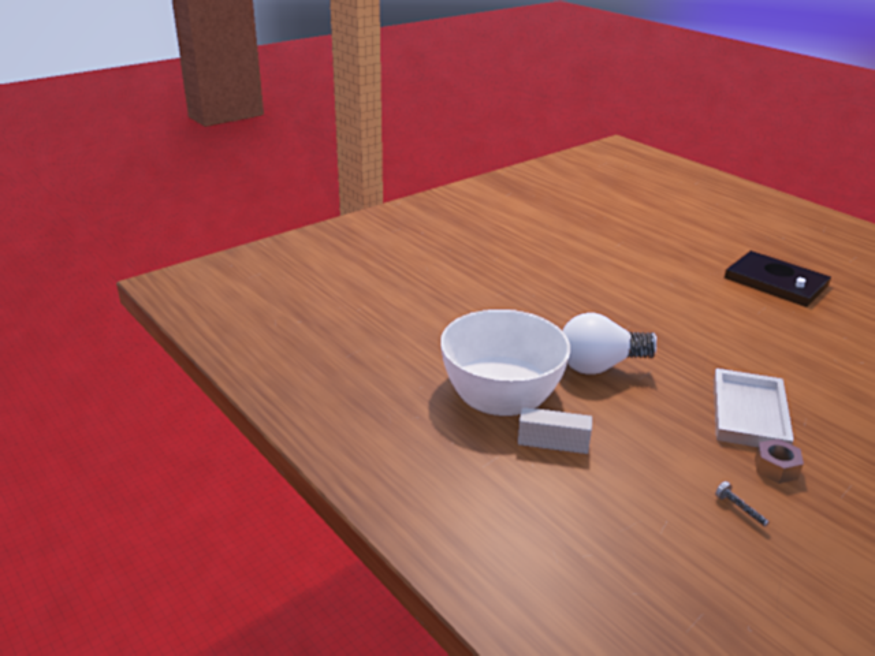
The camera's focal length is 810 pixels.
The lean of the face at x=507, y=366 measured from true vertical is 90 degrees.
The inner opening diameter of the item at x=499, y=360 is 4 in.
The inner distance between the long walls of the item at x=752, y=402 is 2 in.
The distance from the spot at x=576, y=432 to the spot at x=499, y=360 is 5 in.
